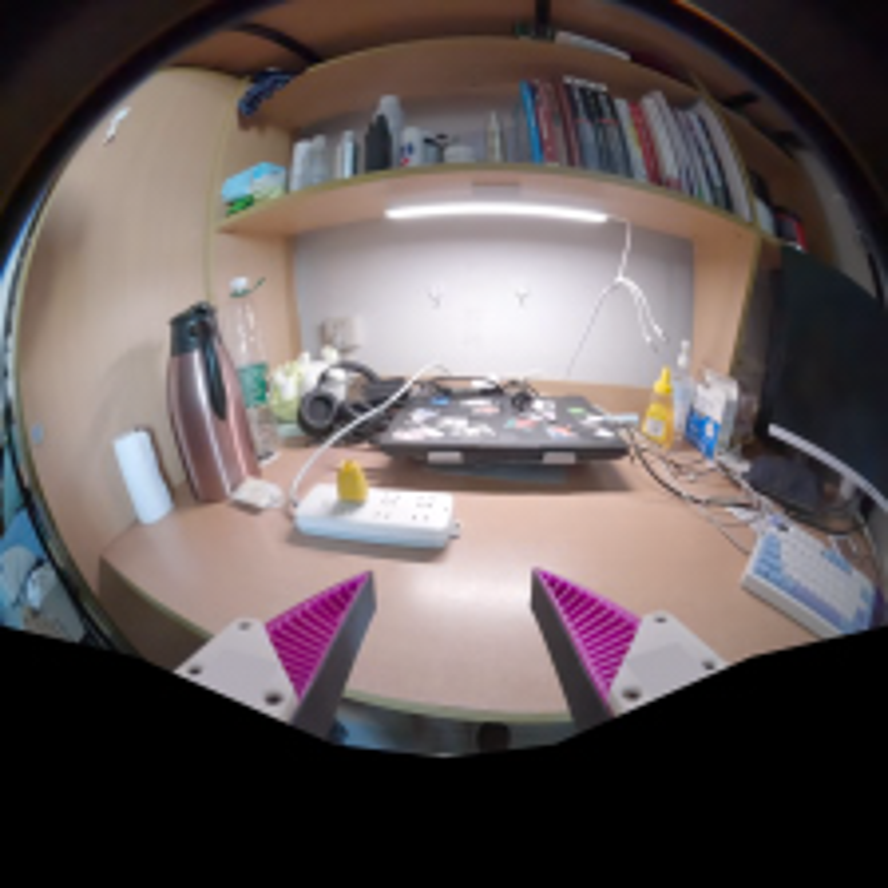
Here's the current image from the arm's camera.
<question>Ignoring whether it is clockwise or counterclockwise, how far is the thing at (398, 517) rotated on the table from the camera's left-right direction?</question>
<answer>8 deg</answer>
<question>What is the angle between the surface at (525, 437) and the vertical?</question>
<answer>88 deg</answer>
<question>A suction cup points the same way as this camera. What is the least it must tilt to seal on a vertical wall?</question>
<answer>24 deg</answer>
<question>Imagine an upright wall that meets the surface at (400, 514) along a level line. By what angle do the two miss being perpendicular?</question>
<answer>2 deg</answer>
